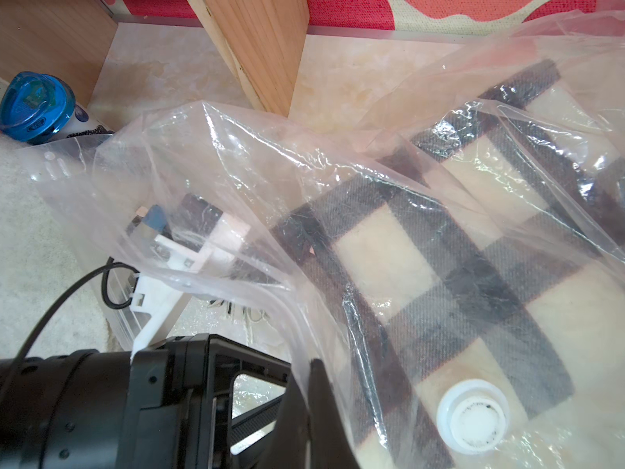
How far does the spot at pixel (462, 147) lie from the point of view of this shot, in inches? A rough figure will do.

11in

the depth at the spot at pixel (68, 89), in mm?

328mm

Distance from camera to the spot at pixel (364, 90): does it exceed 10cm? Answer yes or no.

yes

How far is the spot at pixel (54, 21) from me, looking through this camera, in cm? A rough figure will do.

39cm

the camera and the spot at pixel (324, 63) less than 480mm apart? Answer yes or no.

yes

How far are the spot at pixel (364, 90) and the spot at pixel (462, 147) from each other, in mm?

161mm

